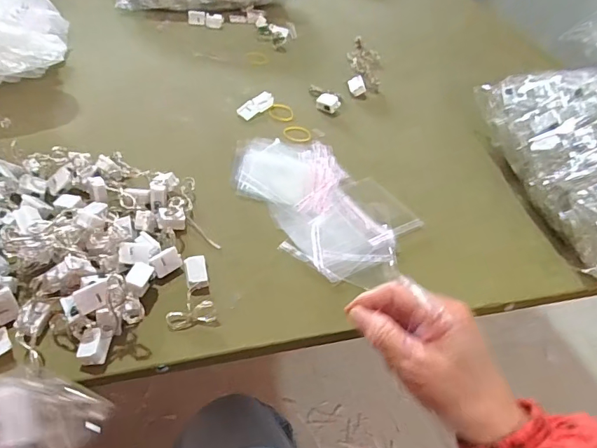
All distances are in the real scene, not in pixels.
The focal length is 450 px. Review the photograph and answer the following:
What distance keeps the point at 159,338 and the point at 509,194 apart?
43.9cm

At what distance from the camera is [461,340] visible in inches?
11.46

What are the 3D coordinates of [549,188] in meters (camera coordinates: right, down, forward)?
(0.251, -0.033, 0.514)

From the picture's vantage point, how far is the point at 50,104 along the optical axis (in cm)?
55.0

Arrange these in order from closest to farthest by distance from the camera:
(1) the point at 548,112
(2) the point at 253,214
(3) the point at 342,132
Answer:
(2) the point at 253,214
(1) the point at 548,112
(3) the point at 342,132

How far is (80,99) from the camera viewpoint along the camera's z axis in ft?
1.867

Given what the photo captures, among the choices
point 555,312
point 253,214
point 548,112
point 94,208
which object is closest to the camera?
point 94,208

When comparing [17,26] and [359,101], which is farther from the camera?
[359,101]

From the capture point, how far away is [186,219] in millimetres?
443

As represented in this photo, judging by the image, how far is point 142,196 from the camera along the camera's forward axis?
0.435 metres

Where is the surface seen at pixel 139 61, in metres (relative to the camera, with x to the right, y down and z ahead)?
(-0.236, -0.237, 0.651)

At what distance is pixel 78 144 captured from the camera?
19.87 inches

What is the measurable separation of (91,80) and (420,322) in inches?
21.37

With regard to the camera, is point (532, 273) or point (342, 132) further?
point (342, 132)

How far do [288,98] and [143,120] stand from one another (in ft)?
0.656

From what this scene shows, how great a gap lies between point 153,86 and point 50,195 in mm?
244

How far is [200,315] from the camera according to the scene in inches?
14.22

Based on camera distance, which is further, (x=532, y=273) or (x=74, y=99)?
(x=74, y=99)

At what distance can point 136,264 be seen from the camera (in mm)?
369

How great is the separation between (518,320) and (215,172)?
931 mm

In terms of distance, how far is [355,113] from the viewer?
2.122 ft

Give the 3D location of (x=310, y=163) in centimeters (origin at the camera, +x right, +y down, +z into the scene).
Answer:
(1.0, -6.9, 54.4)

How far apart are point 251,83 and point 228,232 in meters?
0.291
